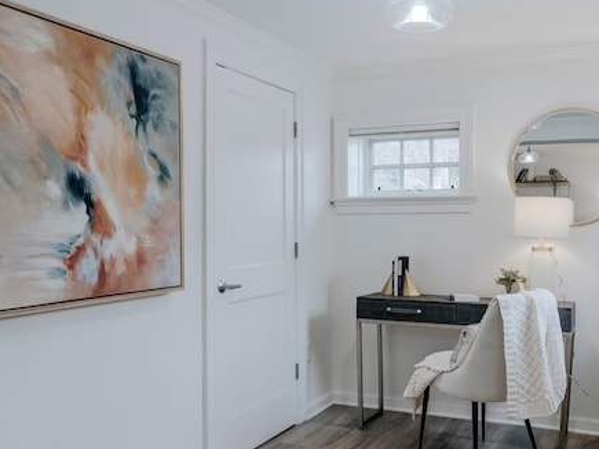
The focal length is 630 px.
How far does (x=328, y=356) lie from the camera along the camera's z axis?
14.8 ft

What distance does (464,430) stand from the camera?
12.7 feet

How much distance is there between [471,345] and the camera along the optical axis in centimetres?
310

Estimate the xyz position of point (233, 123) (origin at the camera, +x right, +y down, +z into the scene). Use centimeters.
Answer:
(-36, -55, 349)

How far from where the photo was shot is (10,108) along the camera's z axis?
221 cm

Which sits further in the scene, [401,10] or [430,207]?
[430,207]

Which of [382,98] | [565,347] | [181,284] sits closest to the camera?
[181,284]

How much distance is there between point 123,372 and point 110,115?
1.08 m

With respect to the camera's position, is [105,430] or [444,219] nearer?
[105,430]

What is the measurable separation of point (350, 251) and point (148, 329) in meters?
1.92

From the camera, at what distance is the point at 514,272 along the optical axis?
375cm

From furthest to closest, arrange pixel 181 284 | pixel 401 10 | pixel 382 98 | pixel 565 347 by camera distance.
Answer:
pixel 382 98, pixel 565 347, pixel 181 284, pixel 401 10

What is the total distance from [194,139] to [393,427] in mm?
2191

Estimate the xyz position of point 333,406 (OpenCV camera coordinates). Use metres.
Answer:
(0.25, 1.28, 4.45)

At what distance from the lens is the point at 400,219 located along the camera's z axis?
4303 millimetres

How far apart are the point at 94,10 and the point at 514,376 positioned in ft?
8.08

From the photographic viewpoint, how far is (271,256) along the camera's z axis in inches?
151

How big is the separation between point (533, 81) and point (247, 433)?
8.98ft

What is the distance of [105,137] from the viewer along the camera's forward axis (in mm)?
2605

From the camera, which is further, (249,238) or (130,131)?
(249,238)

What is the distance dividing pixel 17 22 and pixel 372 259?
2778 mm

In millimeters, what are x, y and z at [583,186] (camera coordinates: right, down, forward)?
(1731, -231, 3731)

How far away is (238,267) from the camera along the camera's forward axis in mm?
3546
